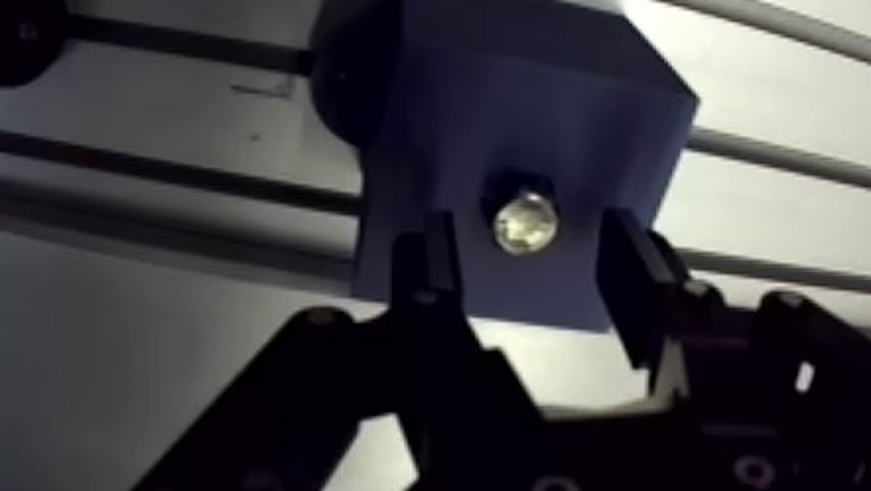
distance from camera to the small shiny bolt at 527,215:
178 mm.
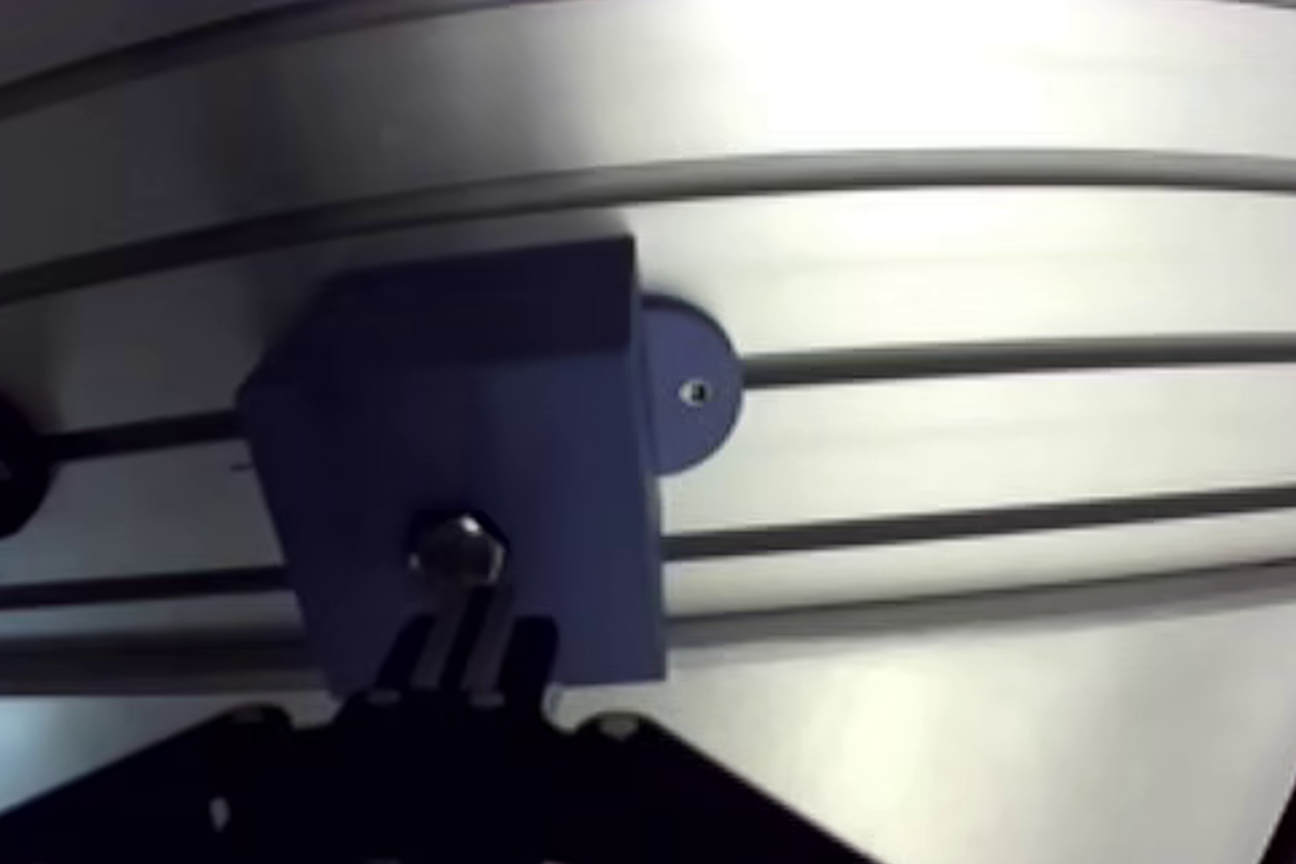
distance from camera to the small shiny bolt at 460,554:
187 mm.
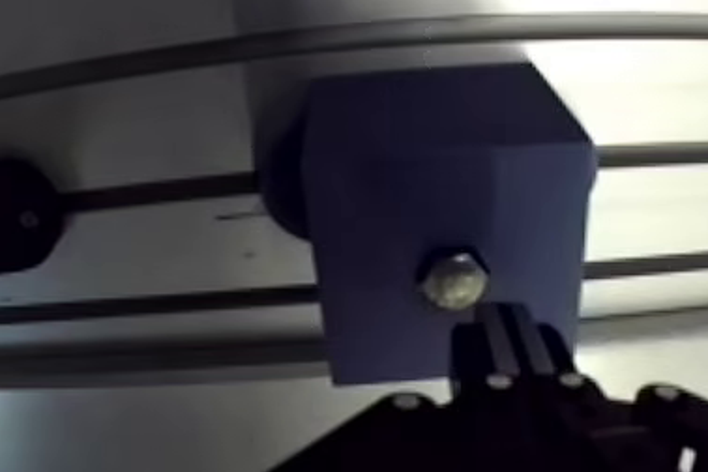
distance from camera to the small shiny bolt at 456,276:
190 mm.
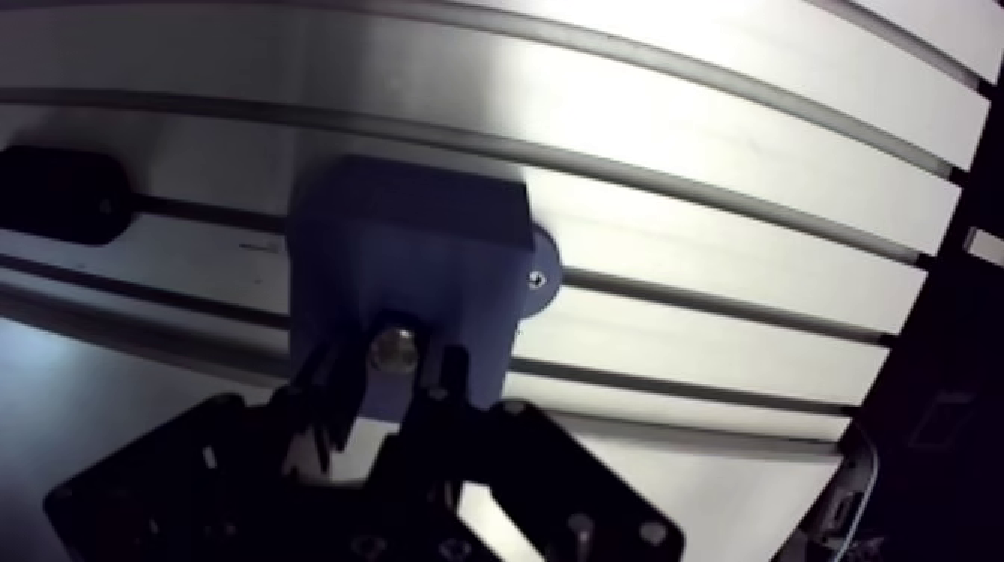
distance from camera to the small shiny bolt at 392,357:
175 mm.
